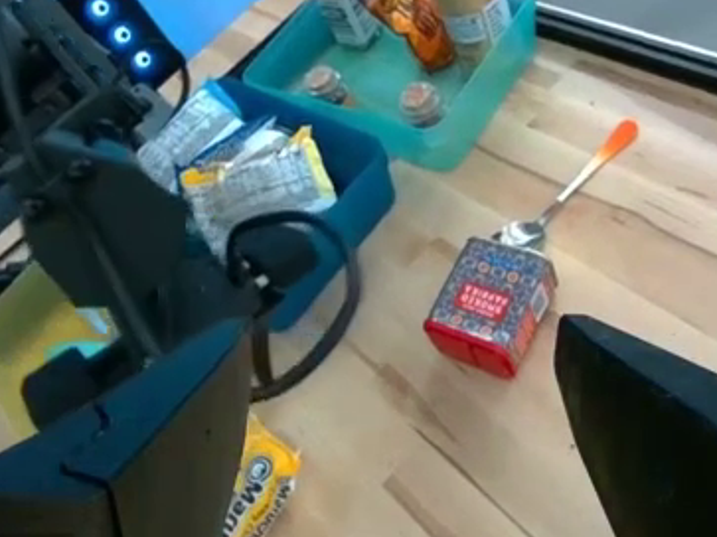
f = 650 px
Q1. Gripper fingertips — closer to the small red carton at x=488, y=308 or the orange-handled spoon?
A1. The small red carton

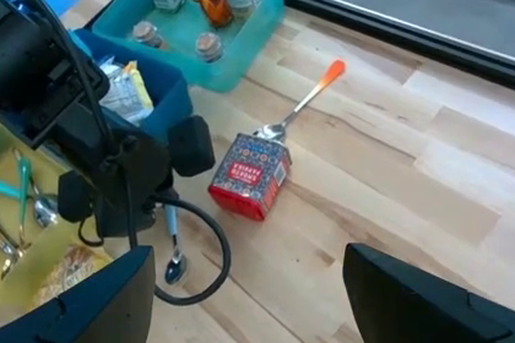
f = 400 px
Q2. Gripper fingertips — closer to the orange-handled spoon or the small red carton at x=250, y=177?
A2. The small red carton

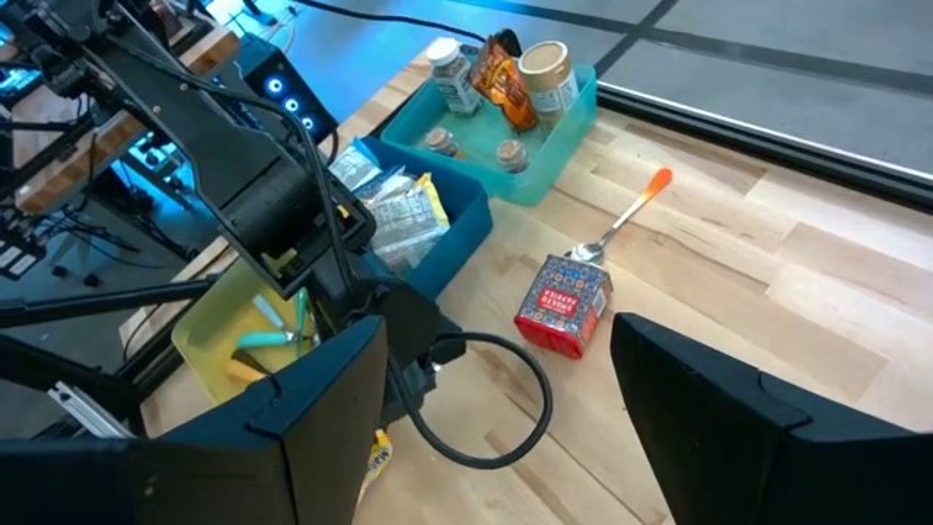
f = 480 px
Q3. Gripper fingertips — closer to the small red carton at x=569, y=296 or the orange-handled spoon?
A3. The small red carton

